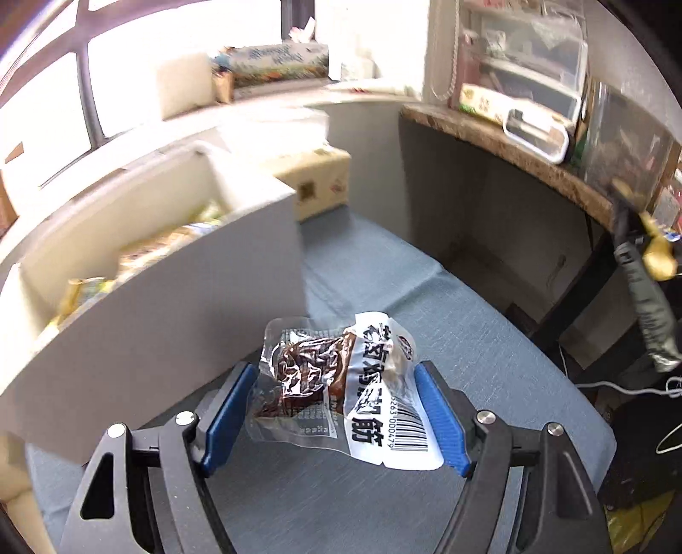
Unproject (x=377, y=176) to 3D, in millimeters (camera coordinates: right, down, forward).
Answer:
(95, -275, 557)

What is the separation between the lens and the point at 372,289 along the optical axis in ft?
0.84

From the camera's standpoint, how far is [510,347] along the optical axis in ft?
0.70

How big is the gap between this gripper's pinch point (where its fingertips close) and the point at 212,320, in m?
0.09

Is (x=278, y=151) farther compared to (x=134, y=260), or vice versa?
(x=278, y=151)

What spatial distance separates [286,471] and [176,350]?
112 millimetres

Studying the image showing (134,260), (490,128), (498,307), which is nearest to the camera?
(134,260)

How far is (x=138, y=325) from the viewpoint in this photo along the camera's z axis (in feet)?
0.39

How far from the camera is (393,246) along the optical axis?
0.994 ft

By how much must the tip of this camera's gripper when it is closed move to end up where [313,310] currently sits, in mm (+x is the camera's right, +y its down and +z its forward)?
(-21, -21, 110)

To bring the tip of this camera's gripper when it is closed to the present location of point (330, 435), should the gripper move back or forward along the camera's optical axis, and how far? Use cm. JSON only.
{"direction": "back", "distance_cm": 3.2}

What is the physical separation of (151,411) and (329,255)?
23.9cm

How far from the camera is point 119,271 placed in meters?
0.25

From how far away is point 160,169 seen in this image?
0.23m

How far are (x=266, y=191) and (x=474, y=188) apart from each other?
1072mm

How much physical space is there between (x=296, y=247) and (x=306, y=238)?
13.9 cm

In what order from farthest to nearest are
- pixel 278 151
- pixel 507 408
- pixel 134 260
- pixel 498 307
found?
pixel 498 307, pixel 278 151, pixel 134 260, pixel 507 408

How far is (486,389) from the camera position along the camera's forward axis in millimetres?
189

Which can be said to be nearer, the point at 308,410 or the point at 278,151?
the point at 308,410

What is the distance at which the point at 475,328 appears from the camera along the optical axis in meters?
0.23

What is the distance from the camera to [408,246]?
30.3 centimetres

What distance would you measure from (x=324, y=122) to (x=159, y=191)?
0.727 feet

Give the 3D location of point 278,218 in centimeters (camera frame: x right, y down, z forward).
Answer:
(-3.5, -4.6, 15.1)

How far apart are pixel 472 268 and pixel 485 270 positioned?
0.07 metres

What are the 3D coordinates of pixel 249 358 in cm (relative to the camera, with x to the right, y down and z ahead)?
(-7.4, 5.3, 20.8)

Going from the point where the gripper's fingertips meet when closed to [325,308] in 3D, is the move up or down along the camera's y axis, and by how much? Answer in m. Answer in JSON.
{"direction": "up", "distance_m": 0.023}

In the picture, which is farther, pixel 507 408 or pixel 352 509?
pixel 507 408
